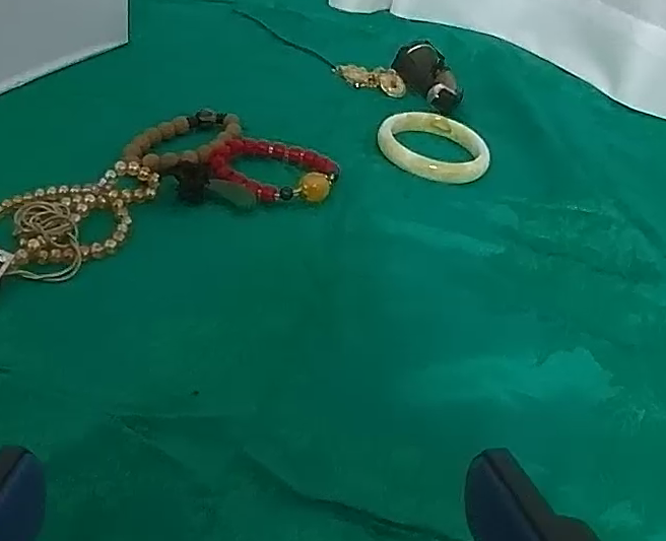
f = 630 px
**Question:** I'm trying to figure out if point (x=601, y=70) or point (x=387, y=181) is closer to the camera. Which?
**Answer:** point (x=387, y=181)

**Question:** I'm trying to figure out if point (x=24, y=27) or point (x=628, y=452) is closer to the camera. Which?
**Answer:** point (x=628, y=452)

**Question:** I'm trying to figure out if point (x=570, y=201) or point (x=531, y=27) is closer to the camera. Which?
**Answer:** point (x=570, y=201)

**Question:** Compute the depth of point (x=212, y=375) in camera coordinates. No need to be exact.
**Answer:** Roughly 10 inches from the viewpoint.

